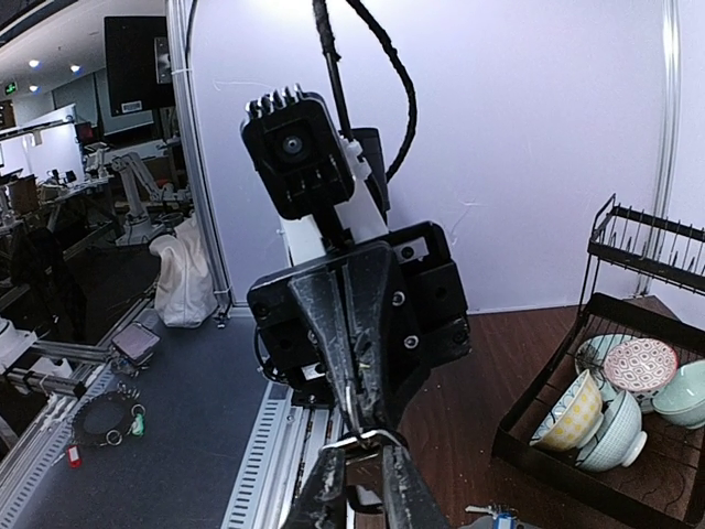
Which is closer to the camera if you compare the spot at 663,197 and the spot at 269,142? Use a full sentence. Looking at the spot at 663,197 and the spot at 269,142, what sits nearer the lens is the spot at 269,142.
Camera distance of the spot at 449,71? Use a full sentence. Along the camera's viewing axis, the spot at 449,71 is 606mm out.
Depth estimate for the spot at 118,55, please. Use a full sentence. The distance between the lens and the spot at 118,55 is 586mm.
depth from camera for the spot at 545,273
Use a full sentence. Along the camera's viewing axis, the spot at 545,273 is 764mm out.
How far does the camera sit from the spot at 484,122? Use a full sentence. The distance between the lens and the spot at 484,122 is 644mm.
Not the pixel distance, the real one: how far is the spot at 545,273 from the spot at 663,197? Use a full sentence. distance from the spot at 545,273 to the spot at 663,197 is roughly 349mm
The spot at 425,129 closer than 320mm to the lens? no
